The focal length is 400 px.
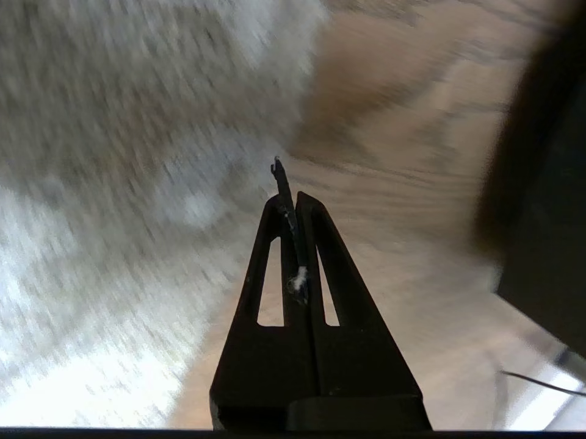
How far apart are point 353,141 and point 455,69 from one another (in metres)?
0.077

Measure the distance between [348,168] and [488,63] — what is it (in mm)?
109

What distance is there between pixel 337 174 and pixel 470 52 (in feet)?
0.345

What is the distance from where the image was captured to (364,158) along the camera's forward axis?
0.229m

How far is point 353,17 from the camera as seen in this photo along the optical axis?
0.598 ft

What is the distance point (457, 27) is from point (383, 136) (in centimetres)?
6.8

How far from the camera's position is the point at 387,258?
28.8 centimetres

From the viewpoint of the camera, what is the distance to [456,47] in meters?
0.228

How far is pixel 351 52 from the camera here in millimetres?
192

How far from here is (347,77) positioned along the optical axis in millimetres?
197

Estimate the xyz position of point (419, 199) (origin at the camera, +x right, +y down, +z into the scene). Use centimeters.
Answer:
(8.5, -1.3, 27.7)

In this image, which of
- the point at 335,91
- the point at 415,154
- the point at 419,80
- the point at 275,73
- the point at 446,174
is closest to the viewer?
the point at 275,73

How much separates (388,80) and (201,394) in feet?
0.669

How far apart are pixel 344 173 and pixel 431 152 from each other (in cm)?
7.0

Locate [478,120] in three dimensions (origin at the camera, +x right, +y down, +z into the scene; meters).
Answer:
(0.119, -0.064, 0.266)

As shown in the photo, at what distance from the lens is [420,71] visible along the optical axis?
8.75 inches

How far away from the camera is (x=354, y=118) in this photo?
8.36 inches

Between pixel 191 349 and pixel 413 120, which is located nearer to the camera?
pixel 191 349

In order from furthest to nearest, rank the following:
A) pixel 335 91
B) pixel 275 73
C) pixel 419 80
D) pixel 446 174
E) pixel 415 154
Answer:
1. pixel 446 174
2. pixel 415 154
3. pixel 419 80
4. pixel 335 91
5. pixel 275 73

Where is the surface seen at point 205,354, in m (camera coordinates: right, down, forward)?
(-0.049, 0.075, 0.216)

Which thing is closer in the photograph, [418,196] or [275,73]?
[275,73]

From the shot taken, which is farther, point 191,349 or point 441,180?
point 441,180

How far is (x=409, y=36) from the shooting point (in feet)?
0.686
